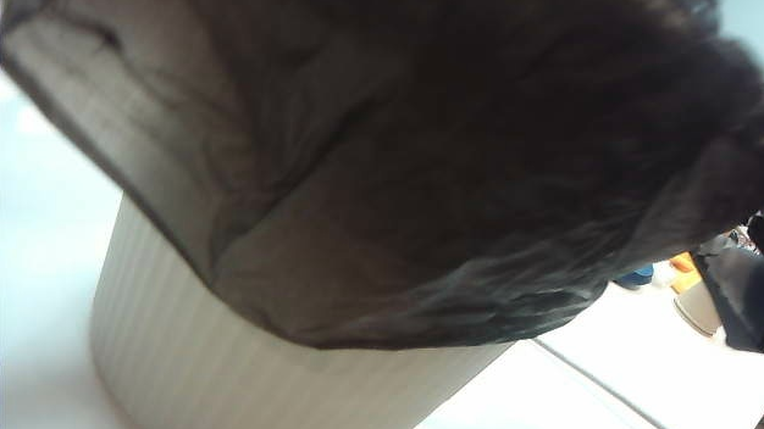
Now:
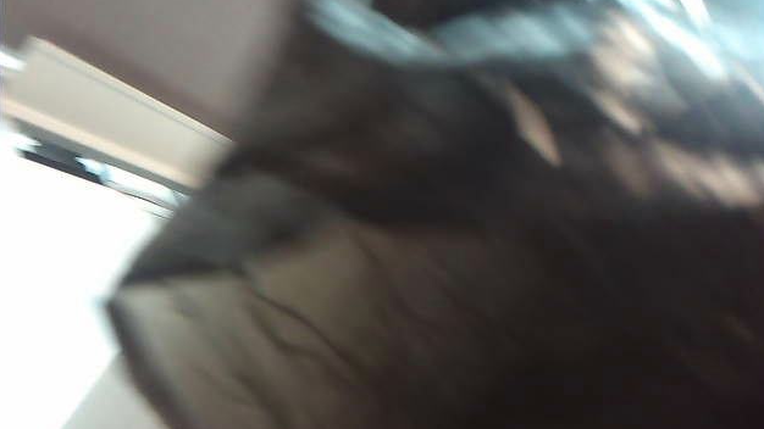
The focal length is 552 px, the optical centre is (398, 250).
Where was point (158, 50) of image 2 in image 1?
out of view
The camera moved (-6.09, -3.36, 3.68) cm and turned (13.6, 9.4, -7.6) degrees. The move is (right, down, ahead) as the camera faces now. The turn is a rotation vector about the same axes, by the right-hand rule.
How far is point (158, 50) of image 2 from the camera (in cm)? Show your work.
Same point in image 1: out of view, so can't triangulate
Estimated depth ≈ 53.7 cm
